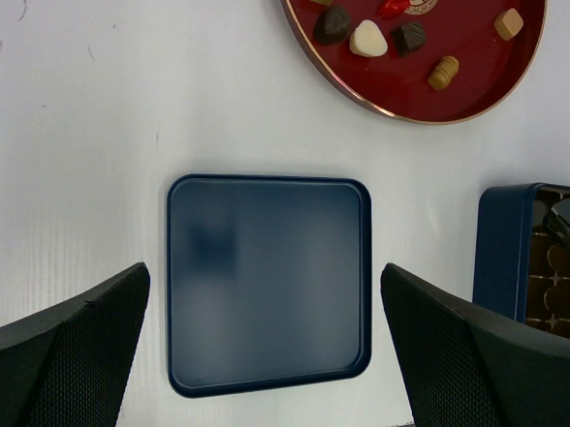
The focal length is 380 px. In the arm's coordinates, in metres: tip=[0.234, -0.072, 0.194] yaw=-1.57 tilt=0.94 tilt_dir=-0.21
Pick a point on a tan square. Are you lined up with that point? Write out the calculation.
Tan square: pixel (508, 24)
Where the gripper would land, going straight down: (207, 253)
Error right in the image ≈ 0.310 m
Error up in the image ≈ 0.237 m
Image right, in the arm's axes = (cos(yaw), sin(yaw)) = (cos(-1.57), sin(-1.57)) = (0.001, -1.000)
Image up, in the arm's axes = (-sin(yaw), cos(yaw)) = (1.000, 0.001)
Move = error right × image right + error up × image up = 0.310 × (0.001, -1.000) + 0.237 × (1.000, 0.001) = (0.237, -0.310) m
Goal = tip + move = (0.234, -0.072) + (0.237, -0.310) = (0.471, -0.382) m
Distance to move = √(0.237² + (-0.310)²) = 0.390 m
Lined up (within 0.02 m)? 0.390 ≥ 0.02, so no
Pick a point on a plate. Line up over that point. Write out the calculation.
Plate: pixel (387, 83)
Where the gripper would land, going straight down: (207, 253)
Error right in the image ≈ 0.170 m
Error up in the image ≈ 0.162 m
Image right, in the arm's axes = (cos(yaw), sin(yaw)) = (cos(-1.57), sin(-1.57)) = (0.001, -1.000)
Image up, in the arm's axes = (-sin(yaw), cos(yaw)) = (1.000, 0.001)
Move = error right × image right + error up × image up = 0.170 × (0.001, -1.000) + 0.162 × (1.000, 0.001) = (0.162, -0.170) m
Goal = tip + move = (0.234, -0.072) + (0.162, -0.170) = (0.396, -0.242) m
Distance to move = √(0.162² + (-0.170)²) = 0.235 m
Lined up already (within 0.02 m)? 0.235 ≥ 0.02, so no
